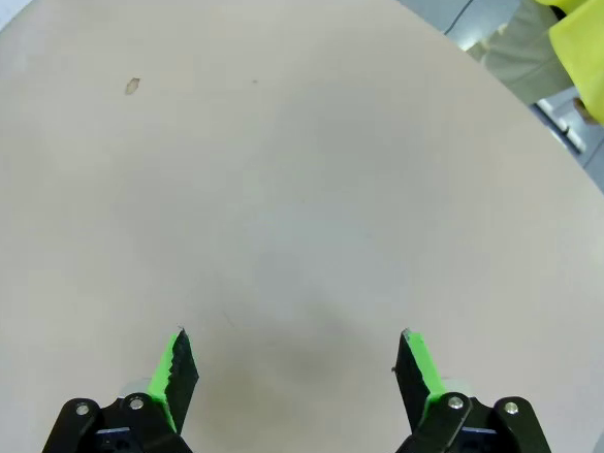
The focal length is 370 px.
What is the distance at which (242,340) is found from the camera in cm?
23.9

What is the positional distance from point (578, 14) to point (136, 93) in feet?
2.071

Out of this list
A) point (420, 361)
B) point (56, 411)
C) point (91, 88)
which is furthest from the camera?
point (91, 88)

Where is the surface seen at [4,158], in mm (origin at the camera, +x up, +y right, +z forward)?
(56, -238, 230)

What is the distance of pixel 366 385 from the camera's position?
247 mm

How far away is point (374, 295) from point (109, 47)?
291mm

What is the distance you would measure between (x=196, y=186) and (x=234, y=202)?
3.0 cm

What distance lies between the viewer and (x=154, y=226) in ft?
0.798

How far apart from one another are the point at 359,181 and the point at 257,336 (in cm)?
13.3

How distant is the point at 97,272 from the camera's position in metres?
0.230

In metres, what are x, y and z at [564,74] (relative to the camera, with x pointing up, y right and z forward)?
(0.295, 0.508, 0.557)

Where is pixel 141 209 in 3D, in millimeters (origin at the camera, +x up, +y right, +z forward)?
(12, -111, 244)

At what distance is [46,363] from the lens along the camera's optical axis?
21.1 centimetres

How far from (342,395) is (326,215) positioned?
0.128 metres

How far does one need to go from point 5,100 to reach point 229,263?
247mm

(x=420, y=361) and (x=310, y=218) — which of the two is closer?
(x=420, y=361)

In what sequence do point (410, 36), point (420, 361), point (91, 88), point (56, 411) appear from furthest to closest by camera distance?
point (410, 36) → point (91, 88) → point (56, 411) → point (420, 361)

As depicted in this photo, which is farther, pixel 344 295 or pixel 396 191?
pixel 396 191

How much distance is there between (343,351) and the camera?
0.817 ft

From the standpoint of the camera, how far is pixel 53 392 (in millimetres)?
207

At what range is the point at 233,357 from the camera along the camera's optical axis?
236mm

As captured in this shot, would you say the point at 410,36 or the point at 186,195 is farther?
the point at 410,36

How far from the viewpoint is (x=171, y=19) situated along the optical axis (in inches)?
10.82
